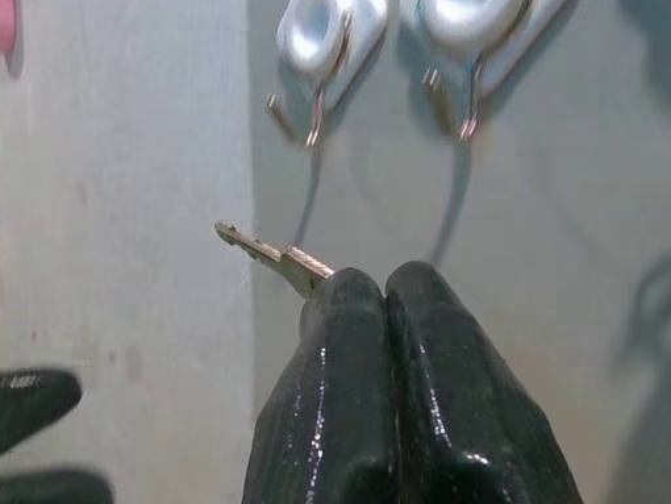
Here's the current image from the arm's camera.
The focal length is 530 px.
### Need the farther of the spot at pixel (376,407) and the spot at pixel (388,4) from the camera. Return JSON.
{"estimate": "spot at pixel (388,4)"}

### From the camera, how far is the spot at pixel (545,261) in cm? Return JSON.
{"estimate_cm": 12.1}

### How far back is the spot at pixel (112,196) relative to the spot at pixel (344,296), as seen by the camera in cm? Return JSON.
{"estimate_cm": 24.5}

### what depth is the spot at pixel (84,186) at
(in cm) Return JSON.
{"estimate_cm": 36.4}

